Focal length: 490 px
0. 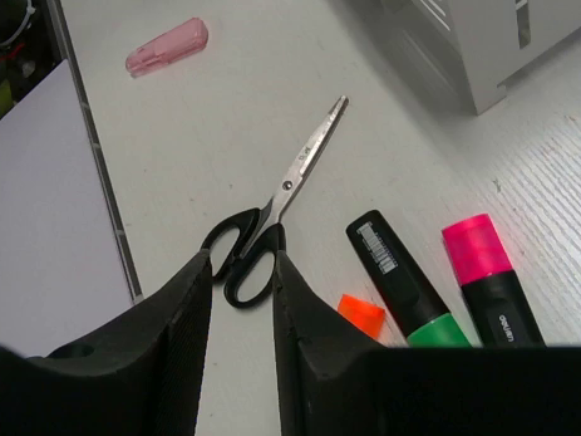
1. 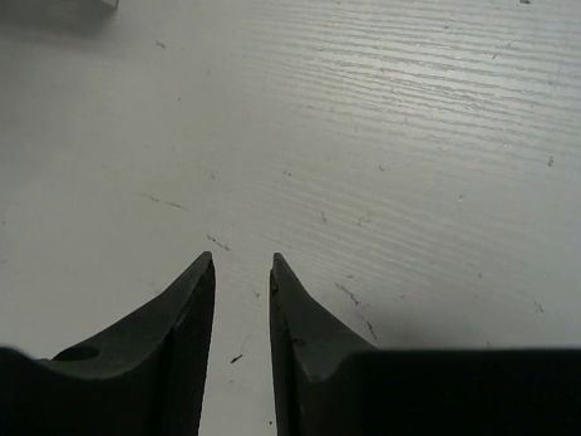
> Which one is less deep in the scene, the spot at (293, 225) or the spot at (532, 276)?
spot at (532, 276)
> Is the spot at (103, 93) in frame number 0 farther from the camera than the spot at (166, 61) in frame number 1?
yes
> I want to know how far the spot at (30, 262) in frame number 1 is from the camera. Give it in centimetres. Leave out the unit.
33.7
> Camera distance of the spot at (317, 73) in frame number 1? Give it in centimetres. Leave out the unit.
26.0
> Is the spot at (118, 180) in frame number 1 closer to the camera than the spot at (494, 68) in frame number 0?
no
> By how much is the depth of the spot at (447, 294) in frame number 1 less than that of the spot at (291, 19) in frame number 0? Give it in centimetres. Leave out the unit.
13.5
